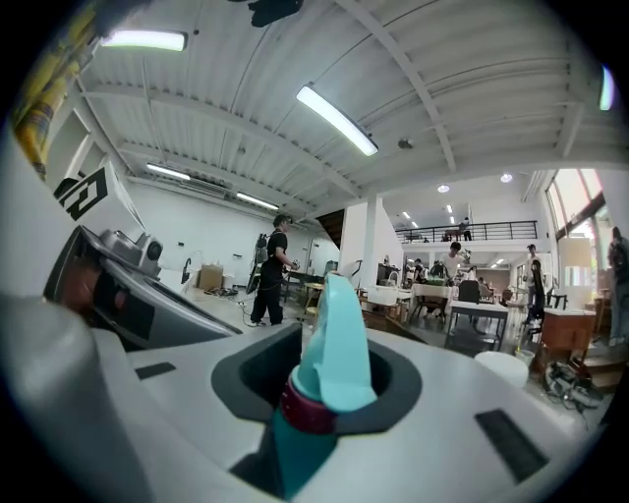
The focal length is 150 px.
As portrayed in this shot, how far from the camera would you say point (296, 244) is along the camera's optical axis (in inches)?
199.37

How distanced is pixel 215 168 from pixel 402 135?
3753mm

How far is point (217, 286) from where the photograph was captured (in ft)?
11.799

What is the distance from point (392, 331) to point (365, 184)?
9.445 ft

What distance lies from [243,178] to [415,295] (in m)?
4.411

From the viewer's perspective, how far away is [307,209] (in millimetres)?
4325

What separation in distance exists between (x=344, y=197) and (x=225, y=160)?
110.54 inches

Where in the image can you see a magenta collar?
(306, 411)

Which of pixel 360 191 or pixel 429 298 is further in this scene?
pixel 360 191

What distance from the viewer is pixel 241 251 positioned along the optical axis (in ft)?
15.452

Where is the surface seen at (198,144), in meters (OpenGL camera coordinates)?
(-2.297, 2.045, -2.040)

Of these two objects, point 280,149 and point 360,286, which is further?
point 360,286

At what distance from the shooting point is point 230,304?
2.812m

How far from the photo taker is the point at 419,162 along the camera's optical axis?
77.79 inches

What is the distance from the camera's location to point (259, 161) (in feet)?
8.674

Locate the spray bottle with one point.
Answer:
(330,333)

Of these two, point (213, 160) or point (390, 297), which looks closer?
point (390, 297)

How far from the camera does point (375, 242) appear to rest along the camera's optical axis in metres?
2.694

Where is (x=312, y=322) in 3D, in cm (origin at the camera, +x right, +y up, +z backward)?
(-9.4, -131.8, -256.0)
